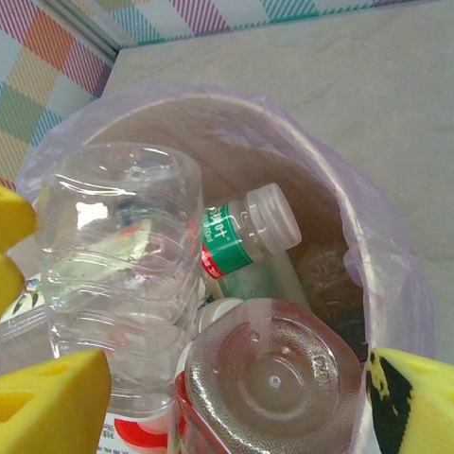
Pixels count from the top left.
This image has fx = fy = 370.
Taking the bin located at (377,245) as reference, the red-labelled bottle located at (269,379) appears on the left side in the photo.
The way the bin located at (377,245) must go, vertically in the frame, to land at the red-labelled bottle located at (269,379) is down.
